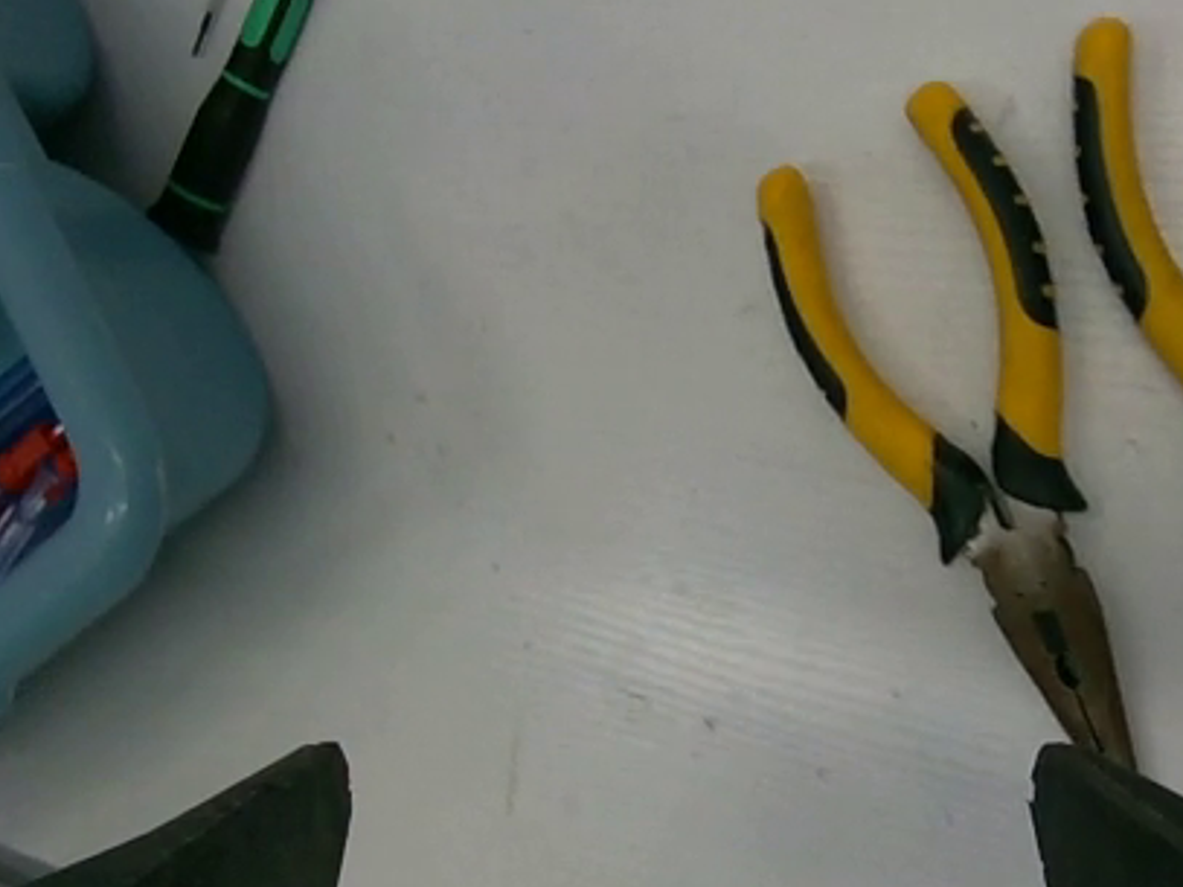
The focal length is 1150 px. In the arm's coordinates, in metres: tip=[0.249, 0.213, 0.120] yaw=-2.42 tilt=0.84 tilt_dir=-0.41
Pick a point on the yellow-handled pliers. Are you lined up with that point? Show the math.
Yellow-handled pliers: pixel (1007, 527)
Going straight down, the gripper lands at: (934, 644)
Gap right in the image ≈ 0.019 m
Gap up in the image ≈ 0.028 m
Image right, in the arm's axes = (cos(yaw), sin(yaw)) = (cos(-2.42), sin(-2.42)) = (-0.751, -0.661)
Image up, in the arm's axes = (-sin(yaw), cos(yaw)) = (0.661, -0.751)
Move = gap right × image right + gap up × image up = 0.019 × (-0.751, -0.661) + 0.028 × (0.661, -0.751) = (0.004, -0.034) m
Target = tip + move = (0.249, 0.213) + (0.004, -0.034) = (0.253, 0.179) m
Distance to move = √(0.004² + (-0.034)²) = 0.034 m
Lined up (within 0.02 m)? 0.034 ≥ 0.02, so no
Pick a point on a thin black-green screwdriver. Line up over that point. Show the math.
Thin black-green screwdriver: pixel (193, 207)
Going straight down, the gripper lands at: (934, 644)
Gap right in the image ≈ -0.212 m
Gap up in the image ≈ 0.119 m
Image right, in the arm's axes = (cos(yaw), sin(yaw)) = (cos(-2.42), sin(-2.42)) = (-0.751, -0.661)
Image up, in the arm's axes = (-sin(yaw), cos(yaw)) = (0.661, -0.751)
Move = gap right × image right + gap up × image up = -0.212 × (-0.751, -0.661) + 0.119 × (0.661, -0.751) = (0.238, 0.051) m
Target = tip + move = (0.249, 0.213) + (0.238, 0.051) = (0.487, 0.264) m
Distance to move = √(0.238² + 0.051²) = 0.243 m
Lined up to begin with (within 0.02 m)? 0.243 ≥ 0.02, so no
